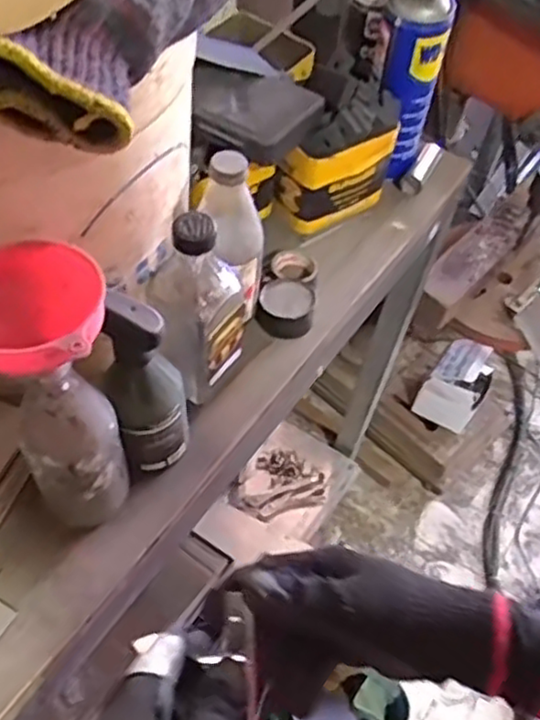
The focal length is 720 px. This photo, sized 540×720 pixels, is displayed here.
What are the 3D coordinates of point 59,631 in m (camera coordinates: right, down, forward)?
(-0.149, 0.191, 0.487)

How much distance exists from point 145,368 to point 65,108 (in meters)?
0.219

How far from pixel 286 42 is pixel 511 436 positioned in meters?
1.335

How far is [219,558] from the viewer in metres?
0.873

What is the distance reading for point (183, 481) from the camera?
1.873 ft

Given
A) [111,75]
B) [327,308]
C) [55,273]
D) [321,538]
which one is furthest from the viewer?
[321,538]

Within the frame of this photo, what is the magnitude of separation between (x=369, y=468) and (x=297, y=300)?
3.935ft

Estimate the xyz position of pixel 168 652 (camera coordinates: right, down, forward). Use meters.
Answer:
(-0.060, 0.173, 0.411)

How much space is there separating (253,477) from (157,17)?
1.025 metres

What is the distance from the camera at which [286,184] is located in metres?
0.738

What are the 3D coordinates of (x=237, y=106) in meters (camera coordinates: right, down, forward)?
(-0.030, -0.225, 0.663)

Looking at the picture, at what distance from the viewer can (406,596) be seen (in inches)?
16.91

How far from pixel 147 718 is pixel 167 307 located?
11.38 inches

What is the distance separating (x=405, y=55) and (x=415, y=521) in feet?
4.211

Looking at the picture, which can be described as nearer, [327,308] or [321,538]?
[327,308]

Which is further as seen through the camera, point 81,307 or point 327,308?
point 327,308

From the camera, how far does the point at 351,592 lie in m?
0.425

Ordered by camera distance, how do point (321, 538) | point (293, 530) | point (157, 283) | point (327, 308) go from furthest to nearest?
1. point (321, 538)
2. point (293, 530)
3. point (327, 308)
4. point (157, 283)

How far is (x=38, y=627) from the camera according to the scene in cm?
48.6

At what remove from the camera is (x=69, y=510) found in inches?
19.92

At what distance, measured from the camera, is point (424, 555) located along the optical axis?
1.670 meters

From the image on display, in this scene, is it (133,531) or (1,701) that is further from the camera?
(133,531)

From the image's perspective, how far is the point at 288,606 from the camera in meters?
0.422
